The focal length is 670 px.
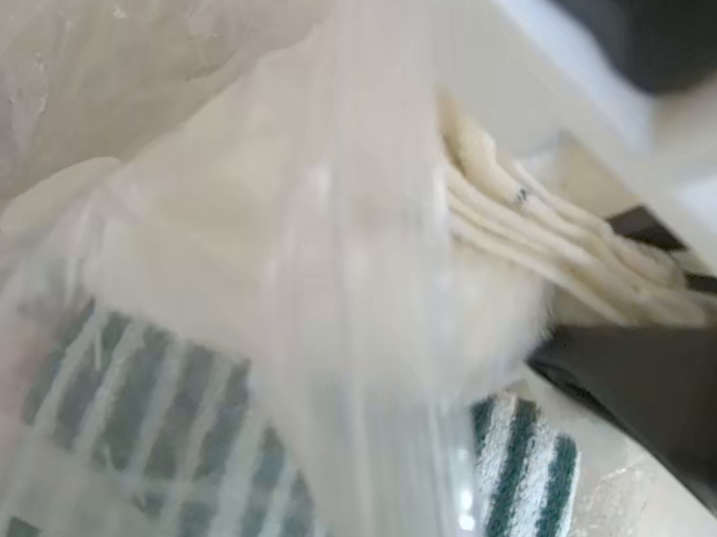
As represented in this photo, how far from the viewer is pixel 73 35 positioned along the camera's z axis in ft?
1.14

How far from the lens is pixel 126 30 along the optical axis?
0.35 metres

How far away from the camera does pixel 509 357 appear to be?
14.0 centimetres

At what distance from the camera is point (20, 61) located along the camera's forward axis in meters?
0.34

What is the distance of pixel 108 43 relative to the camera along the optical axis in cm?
34.4

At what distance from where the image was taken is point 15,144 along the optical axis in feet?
1.08
